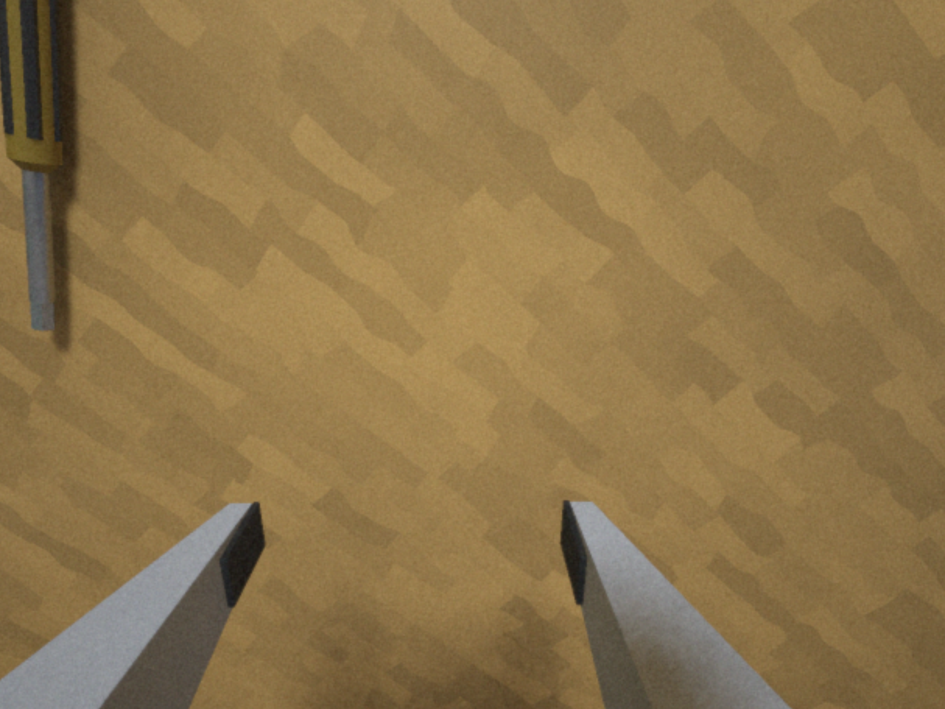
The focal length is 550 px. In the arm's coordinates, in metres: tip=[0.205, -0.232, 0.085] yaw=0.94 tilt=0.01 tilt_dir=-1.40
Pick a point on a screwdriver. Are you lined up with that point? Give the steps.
Screwdriver: pixel (33, 120)
Where the gripper would land: (434, 363)
Offset right in the image ≈ -0.115 m
Offset up in the image ≈ 0.081 m
Image right, in the arm's axes = (cos(yaw), sin(yaw)) = (cos(0.94), sin(0.94)) = (0.590, 0.808)
Image up, in the arm's axes = (-sin(yaw), cos(yaw)) = (-0.808, 0.590)
Move = offset right × image right + offset up × image up = -0.115 × (0.590, 0.808) + 0.081 × (-0.808, 0.590) = (-0.133, -0.045) m
New position = tip + move = (0.205, -0.232) + (-0.133, -0.045) = (0.072, -0.277) m
Length of the move = √((-0.133)² + (-0.045)²) = 0.140 m
Lined up (within 0.02 m)? 0.140 ≥ 0.02, so no
